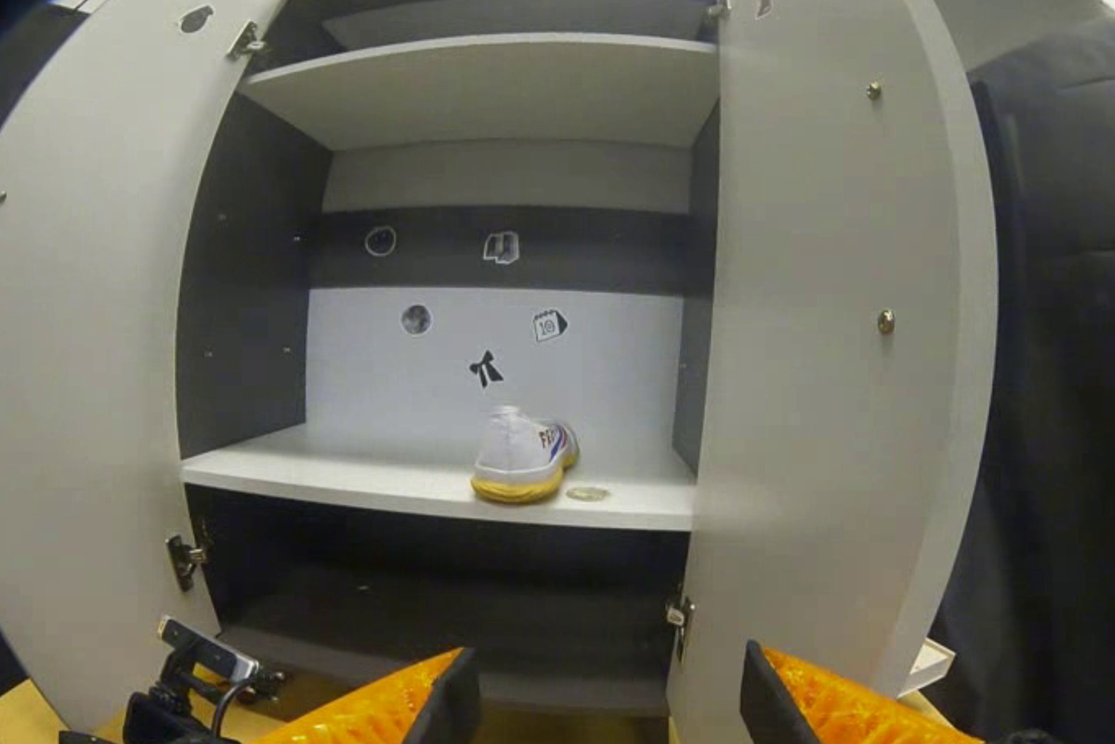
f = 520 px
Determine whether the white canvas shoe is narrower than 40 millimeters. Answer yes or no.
No.

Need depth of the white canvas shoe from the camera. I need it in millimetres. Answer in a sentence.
The z-distance from the camera to the white canvas shoe is 382 millimeters.

